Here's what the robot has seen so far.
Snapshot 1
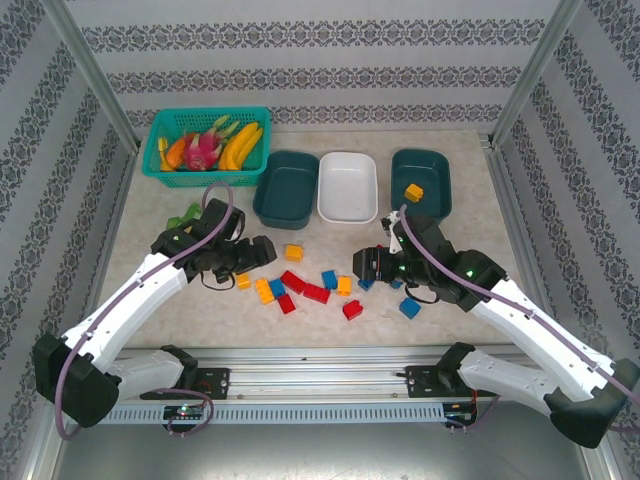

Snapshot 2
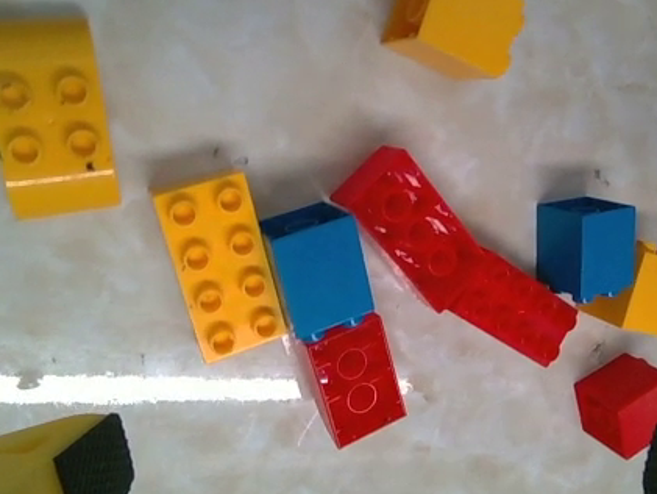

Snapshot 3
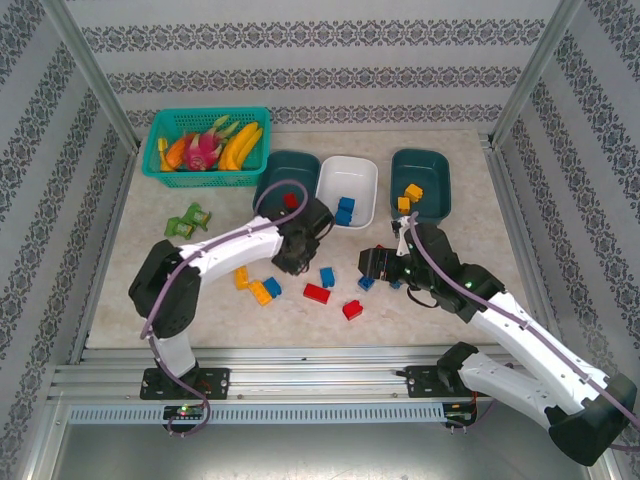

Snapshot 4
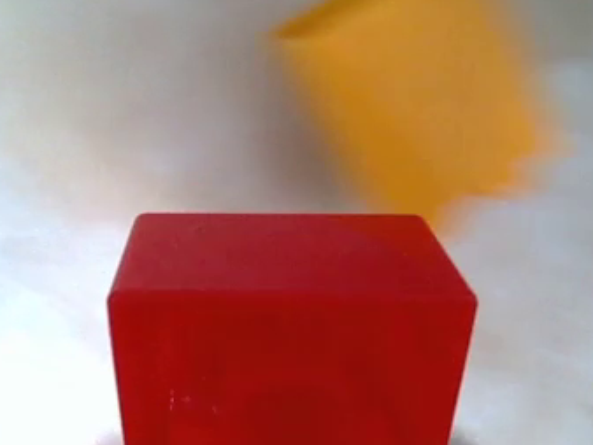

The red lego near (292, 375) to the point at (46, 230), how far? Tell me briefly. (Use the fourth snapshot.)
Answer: Around 8.8 centimetres.
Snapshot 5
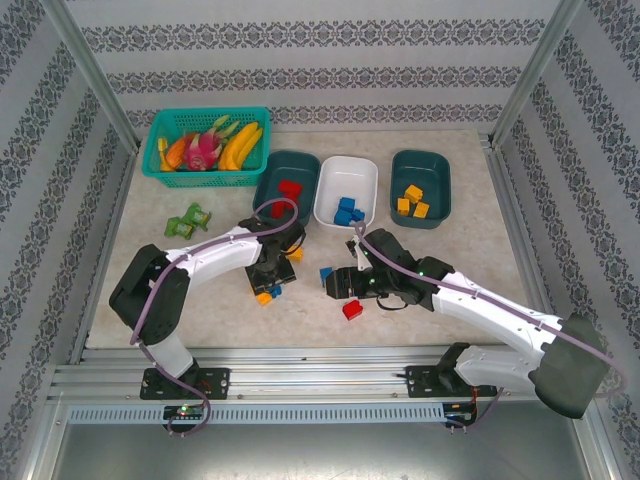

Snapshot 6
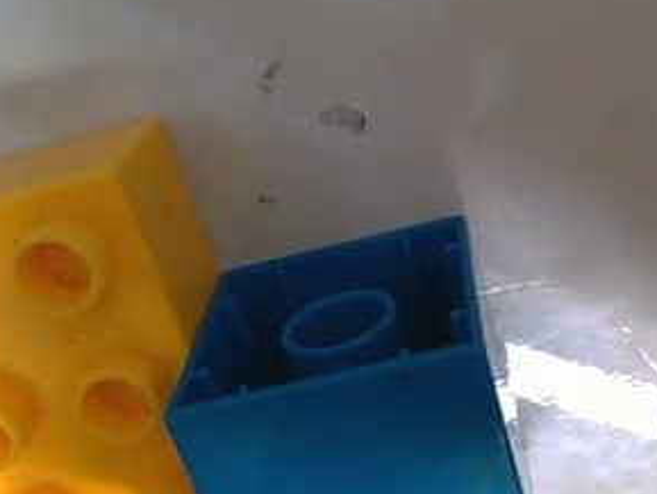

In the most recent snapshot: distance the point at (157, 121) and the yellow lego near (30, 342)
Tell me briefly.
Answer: About 2.8 centimetres apart.
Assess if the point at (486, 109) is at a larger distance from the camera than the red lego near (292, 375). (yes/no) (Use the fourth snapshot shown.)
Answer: yes
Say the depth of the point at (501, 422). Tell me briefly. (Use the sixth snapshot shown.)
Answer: 8.5 centimetres.
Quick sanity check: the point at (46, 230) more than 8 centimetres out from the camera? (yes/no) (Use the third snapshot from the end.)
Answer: yes
